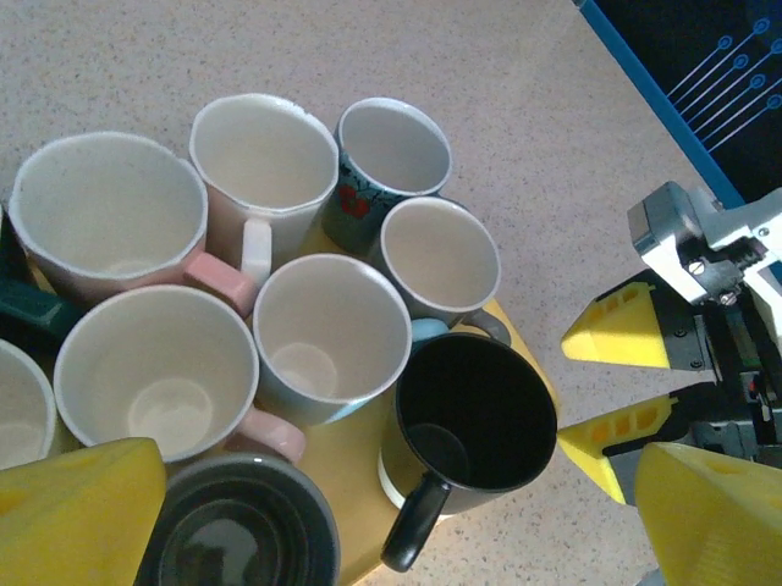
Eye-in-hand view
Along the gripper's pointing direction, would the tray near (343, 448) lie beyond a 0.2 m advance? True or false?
False.
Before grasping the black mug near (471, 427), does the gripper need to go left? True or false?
False.
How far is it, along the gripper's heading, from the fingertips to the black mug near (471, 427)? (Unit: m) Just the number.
0.175
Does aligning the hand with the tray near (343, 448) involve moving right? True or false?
False.
